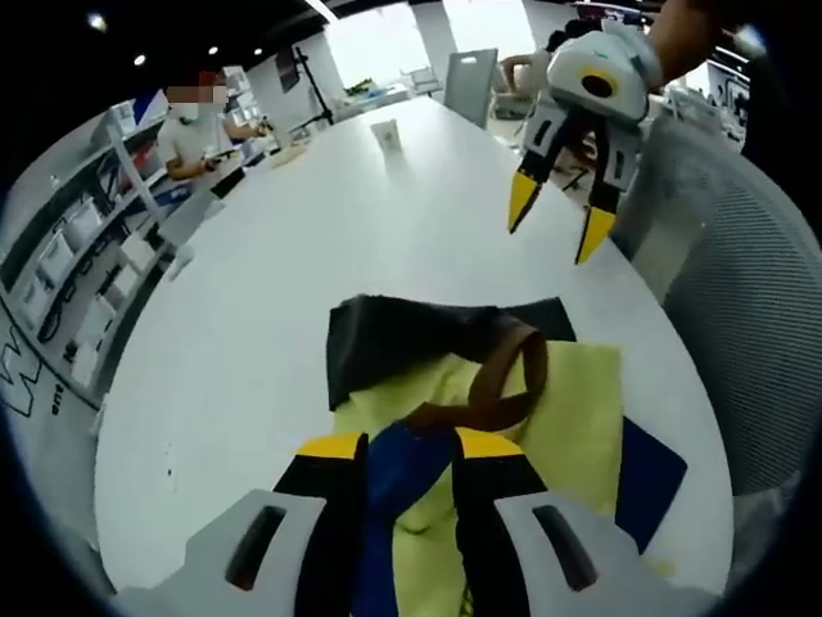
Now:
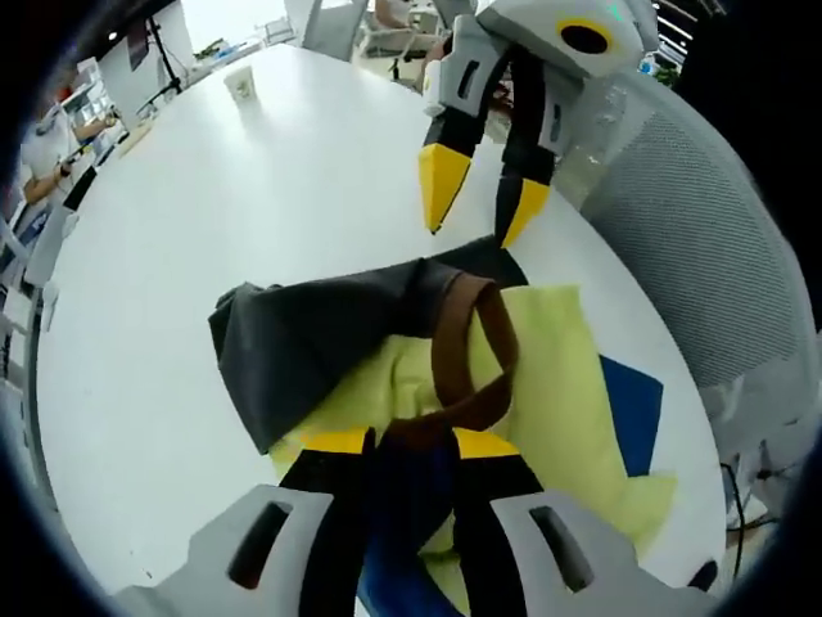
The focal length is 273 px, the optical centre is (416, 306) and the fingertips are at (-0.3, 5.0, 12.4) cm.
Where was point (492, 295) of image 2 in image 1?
[539, 343]
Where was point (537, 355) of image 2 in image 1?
[563, 399]
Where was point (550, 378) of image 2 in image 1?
[568, 420]
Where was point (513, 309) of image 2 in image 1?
[553, 356]
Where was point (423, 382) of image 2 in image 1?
[462, 391]
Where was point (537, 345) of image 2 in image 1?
[566, 390]
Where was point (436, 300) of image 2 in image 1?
[493, 337]
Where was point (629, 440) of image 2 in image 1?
[631, 508]
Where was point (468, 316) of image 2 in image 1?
[512, 355]
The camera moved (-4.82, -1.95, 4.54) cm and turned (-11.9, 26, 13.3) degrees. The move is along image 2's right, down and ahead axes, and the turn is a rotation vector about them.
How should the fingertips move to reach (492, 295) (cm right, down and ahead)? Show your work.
Match in image 1: (539, 343)
Lens distortion: too large to triangulate
Estimated depth ≈ 16.2 cm
Right of the camera ≈ 4.7 cm
Down from the camera ≈ -0.7 cm
From the fingertips = (right, down, depth) - fingertips = (4.7, -0.7, 16.2) - (-0.3, 5.0, 12.4) = (5.0, -5.7, 3.8) cm
If I closed now, would that point be between the fingertips? no
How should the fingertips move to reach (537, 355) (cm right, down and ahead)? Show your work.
Match in image 1: (563, 399)
Lens distortion: too large to triangulate
Estimated depth ≈ 15.5 cm
Right of the camera ≈ 7.5 cm
Down from the camera ≈ 3.0 cm
From the fingertips = (right, down, depth) - fingertips = (7.5, 3.0, 15.5) - (-0.3, 5.0, 12.4) = (7.8, -2.0, 3.1) cm
If I closed now, would that point be between the fingertips? no
